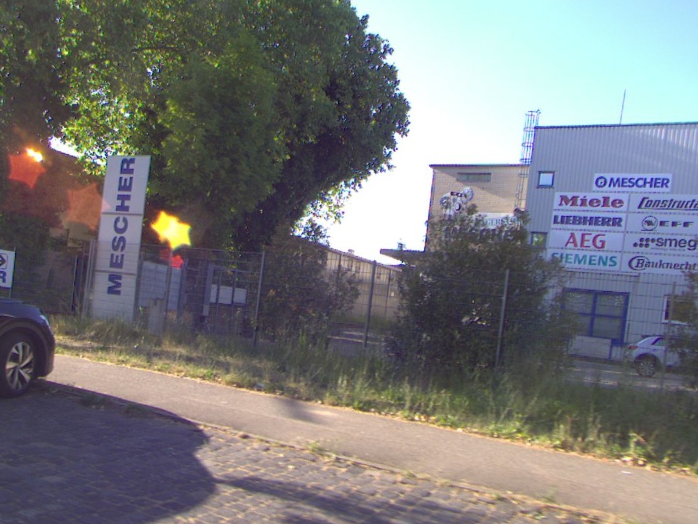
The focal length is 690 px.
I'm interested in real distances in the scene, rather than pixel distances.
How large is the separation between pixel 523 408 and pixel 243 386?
3997 millimetres

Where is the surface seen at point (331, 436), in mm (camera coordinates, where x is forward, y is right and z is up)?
(7422, -195, -1836)

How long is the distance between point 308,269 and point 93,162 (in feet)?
59.3

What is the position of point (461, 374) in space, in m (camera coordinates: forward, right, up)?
(12.28, 1.96, -1.92)

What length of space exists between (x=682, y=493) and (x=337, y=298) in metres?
8.82

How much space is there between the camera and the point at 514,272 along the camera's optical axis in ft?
42.3

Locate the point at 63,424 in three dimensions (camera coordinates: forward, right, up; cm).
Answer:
(672, -296, -161)

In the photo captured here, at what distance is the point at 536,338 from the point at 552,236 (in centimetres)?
2826

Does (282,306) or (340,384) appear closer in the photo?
(340,384)

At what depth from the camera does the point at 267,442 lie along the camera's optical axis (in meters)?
6.76

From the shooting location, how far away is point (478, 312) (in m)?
12.6

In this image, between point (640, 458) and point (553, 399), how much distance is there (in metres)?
1.85

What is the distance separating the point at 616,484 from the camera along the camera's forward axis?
6825 millimetres

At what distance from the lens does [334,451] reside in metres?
6.48

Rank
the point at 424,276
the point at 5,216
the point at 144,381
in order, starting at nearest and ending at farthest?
the point at 144,381, the point at 424,276, the point at 5,216

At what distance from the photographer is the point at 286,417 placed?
8223 millimetres

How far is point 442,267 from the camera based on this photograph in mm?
13384

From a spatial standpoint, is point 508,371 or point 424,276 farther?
point 424,276

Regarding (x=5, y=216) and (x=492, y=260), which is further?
(x=5, y=216)

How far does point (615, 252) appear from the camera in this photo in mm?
37914

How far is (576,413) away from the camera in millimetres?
10105

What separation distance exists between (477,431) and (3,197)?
20921mm

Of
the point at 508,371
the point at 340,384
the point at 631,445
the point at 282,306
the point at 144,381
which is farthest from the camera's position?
the point at 282,306
